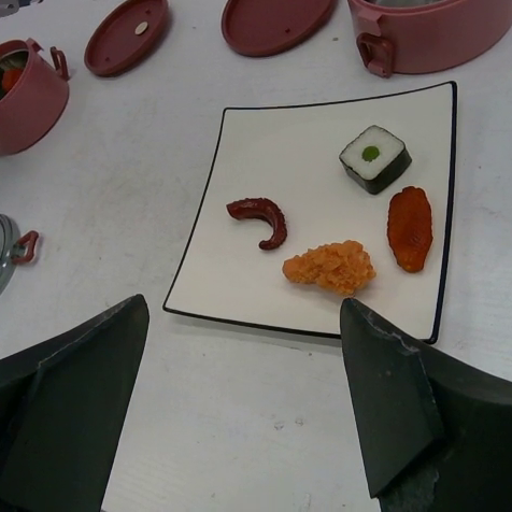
1. Is the dark-red curved sausage seen at (x=264, y=210) inside 10 cm of the manipulator's finger tips? True or false?
False.
2. Is the orange nugget seen at (x=409, y=222) inside 34 cm of the manipulator's finger tips? True or false?
True.
3. Is the white plate seen at (x=278, y=154) inside 20 cm of the manipulator's finger tips? True or false?
False.
